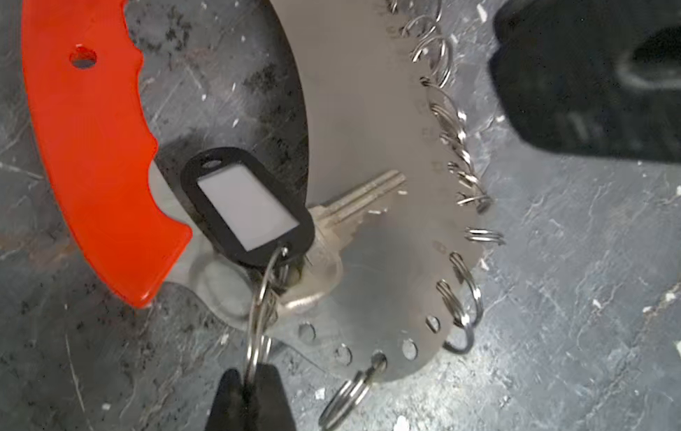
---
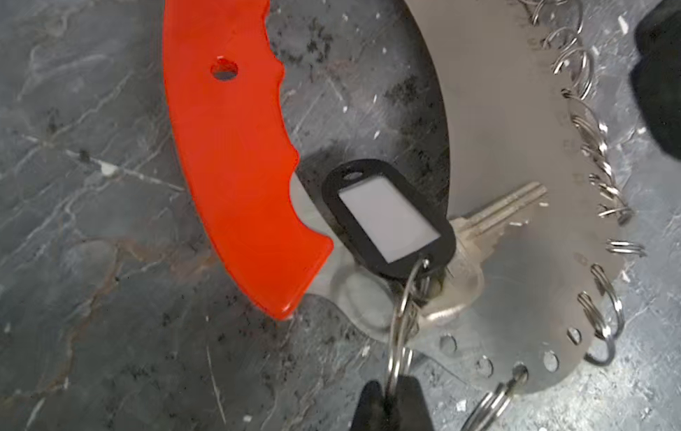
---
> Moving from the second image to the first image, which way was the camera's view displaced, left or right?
right
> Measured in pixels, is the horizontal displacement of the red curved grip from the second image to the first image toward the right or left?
left
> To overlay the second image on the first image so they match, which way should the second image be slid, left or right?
left
